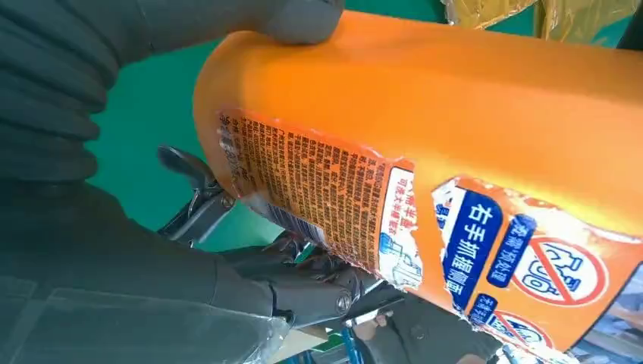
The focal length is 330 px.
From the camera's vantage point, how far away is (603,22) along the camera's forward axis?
14.53 inches

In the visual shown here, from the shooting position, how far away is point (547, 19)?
35.2 centimetres

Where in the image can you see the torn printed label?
(395, 220)
